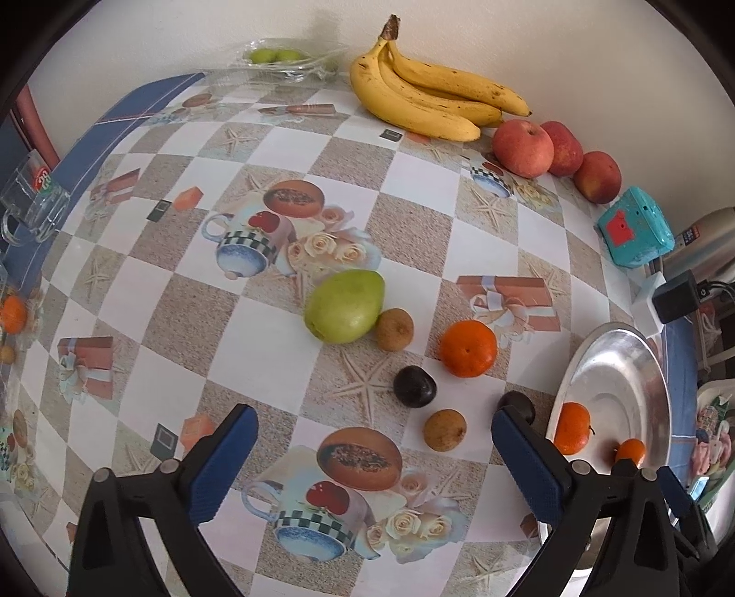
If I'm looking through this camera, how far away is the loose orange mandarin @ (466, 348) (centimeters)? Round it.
Roughly 16 centimeters.
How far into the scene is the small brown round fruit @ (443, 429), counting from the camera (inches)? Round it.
Estimated at 6 inches.
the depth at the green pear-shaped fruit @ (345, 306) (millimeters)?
Depth: 152 millimeters.
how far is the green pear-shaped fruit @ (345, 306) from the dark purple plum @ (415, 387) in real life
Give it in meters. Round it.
About 0.06 meters apart.
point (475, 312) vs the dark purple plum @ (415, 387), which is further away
Looks like point (475, 312).
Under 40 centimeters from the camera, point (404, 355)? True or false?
True
